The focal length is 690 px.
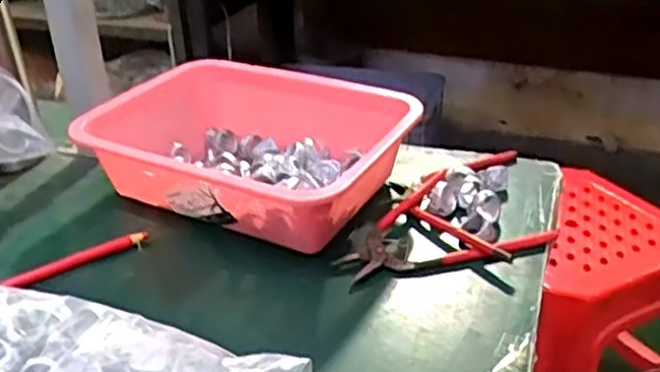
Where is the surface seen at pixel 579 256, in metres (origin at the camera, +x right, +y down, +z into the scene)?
(0.337, 0.096, 0.927)

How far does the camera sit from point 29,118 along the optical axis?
547 mm

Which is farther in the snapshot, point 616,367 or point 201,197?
point 616,367

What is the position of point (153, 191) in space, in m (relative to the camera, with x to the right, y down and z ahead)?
(-0.149, 0.005, 0.579)

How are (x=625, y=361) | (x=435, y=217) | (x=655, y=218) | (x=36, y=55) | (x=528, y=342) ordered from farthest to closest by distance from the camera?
(x=625, y=361) > (x=655, y=218) > (x=36, y=55) > (x=435, y=217) > (x=528, y=342)

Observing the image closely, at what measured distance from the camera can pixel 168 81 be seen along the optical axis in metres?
0.659

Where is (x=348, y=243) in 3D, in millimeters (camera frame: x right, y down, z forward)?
(15, 45, 537)

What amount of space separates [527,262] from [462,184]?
0.097 meters

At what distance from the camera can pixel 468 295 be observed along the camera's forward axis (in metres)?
0.480

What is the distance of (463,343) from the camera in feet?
1.467

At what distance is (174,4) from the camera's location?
166.3 cm

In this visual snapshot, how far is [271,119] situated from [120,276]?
224 mm

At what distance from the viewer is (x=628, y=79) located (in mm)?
1938

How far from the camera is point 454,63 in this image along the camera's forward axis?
2.050 metres

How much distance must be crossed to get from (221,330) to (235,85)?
0.273 meters

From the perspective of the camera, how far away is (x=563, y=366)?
0.882 metres

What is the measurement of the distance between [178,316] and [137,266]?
63 millimetres

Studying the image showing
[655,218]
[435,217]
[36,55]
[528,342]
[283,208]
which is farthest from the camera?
[655,218]

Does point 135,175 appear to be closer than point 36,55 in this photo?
Yes

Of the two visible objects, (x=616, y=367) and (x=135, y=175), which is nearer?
(x=135, y=175)

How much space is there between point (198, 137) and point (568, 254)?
53.8 cm

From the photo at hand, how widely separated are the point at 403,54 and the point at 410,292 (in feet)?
5.324

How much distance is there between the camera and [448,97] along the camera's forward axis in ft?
6.638
